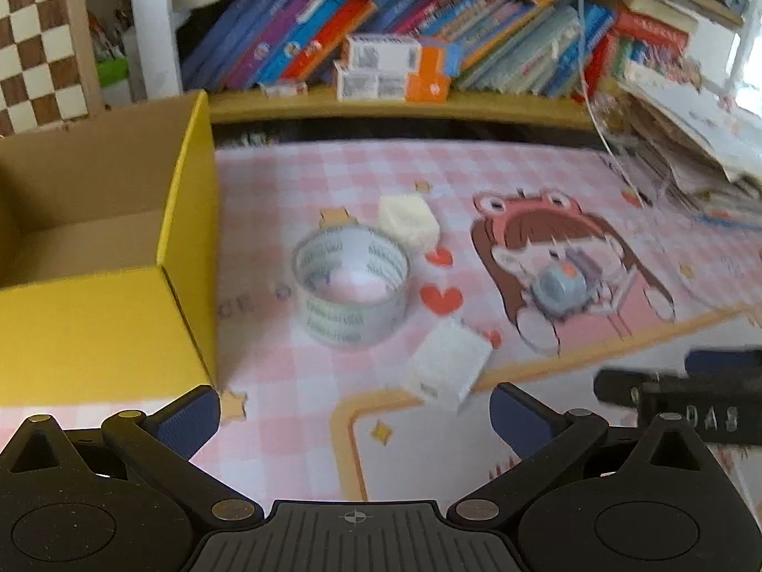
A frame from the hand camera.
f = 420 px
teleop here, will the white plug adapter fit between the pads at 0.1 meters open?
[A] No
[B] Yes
B
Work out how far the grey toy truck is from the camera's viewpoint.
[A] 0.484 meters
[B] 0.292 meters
B
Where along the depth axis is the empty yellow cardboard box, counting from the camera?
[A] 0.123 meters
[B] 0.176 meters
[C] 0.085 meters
B
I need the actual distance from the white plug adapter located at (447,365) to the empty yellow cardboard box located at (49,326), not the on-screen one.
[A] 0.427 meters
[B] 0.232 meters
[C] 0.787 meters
B
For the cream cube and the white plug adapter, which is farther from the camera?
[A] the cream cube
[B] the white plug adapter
A
